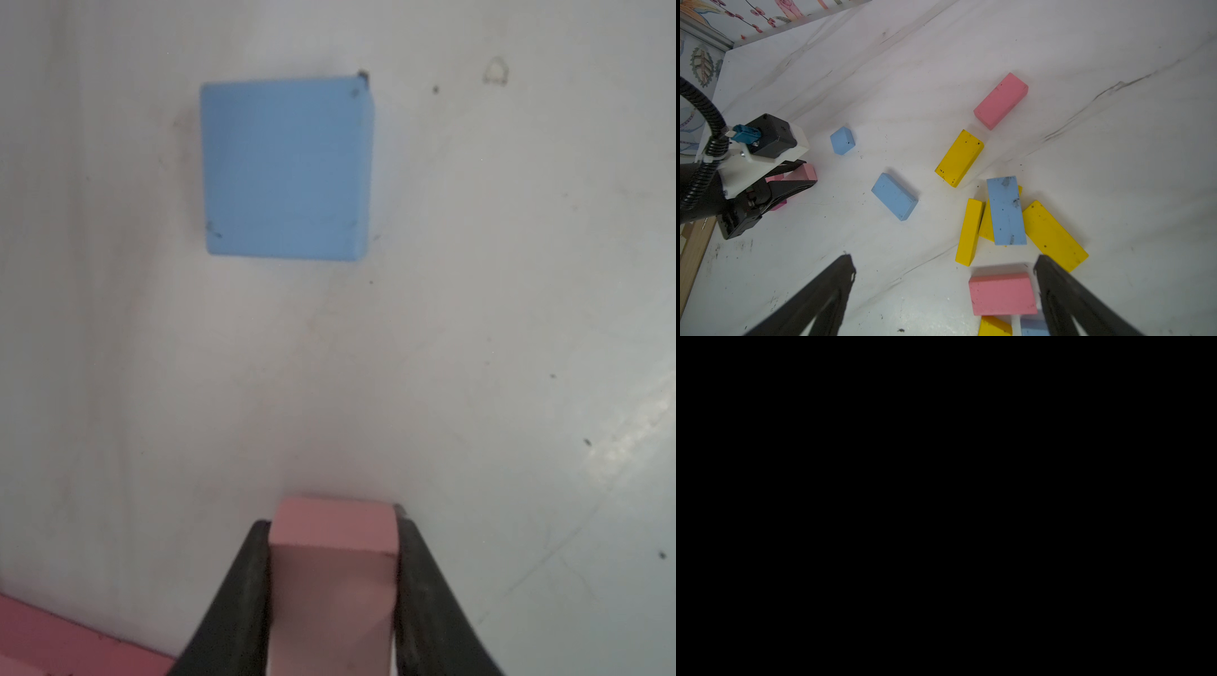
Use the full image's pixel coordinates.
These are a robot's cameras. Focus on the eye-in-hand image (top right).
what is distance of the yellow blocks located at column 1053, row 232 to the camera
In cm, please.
18 centimetres

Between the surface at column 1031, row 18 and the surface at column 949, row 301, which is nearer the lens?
the surface at column 949, row 301

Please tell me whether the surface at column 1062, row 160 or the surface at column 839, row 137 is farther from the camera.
the surface at column 839, row 137

